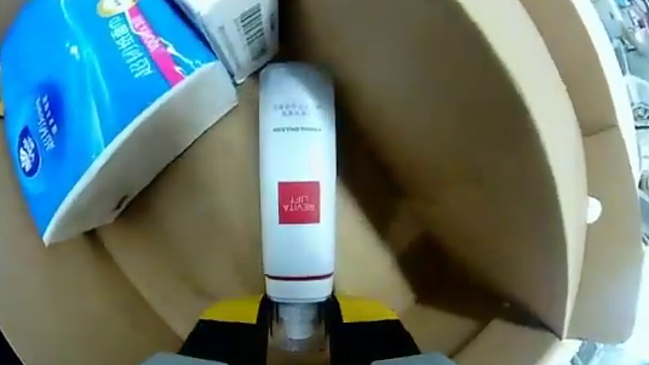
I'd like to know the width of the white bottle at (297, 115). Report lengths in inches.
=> Roughly 1 inch
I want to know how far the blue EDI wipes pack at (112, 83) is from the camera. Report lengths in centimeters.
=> Roughly 6 centimeters
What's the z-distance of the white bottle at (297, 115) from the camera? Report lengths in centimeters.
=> Roughly 9 centimeters
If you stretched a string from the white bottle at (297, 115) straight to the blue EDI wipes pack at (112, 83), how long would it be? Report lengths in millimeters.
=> Roughly 65 millimeters
